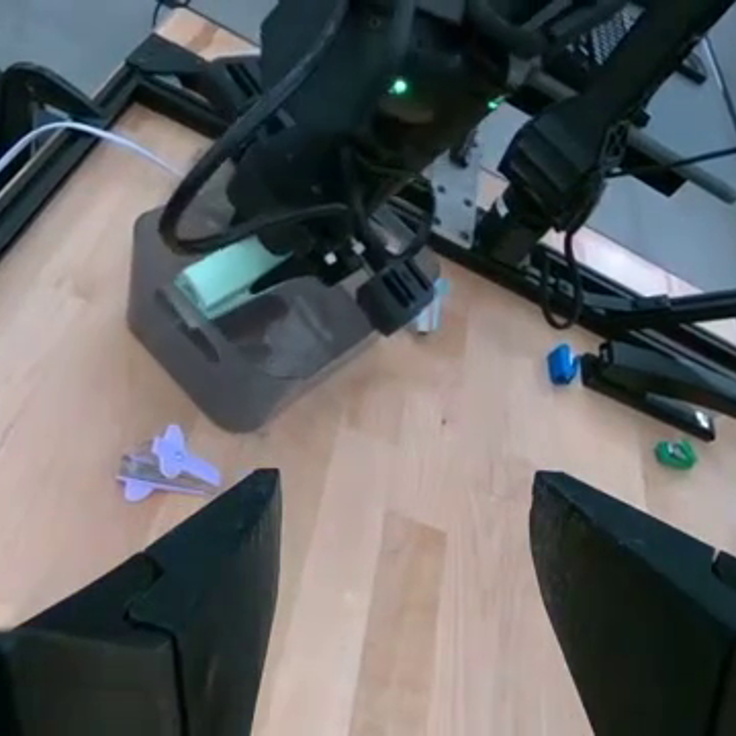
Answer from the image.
What's the left-right separation from the fingertips to the pale green block at 227,274? Answer in a sentence.
=> Laterally, the pale green block at 227,274 lies away from the gripper tips by 0.082 m left.
How far forward is the pale green block at 227,274, measured from the fingertips along where the gripper points? Answer in a sentence.
=> The pale green block at 227,274 lies ahead of the gripper tips, along the gripper axis, by 0.315 m.
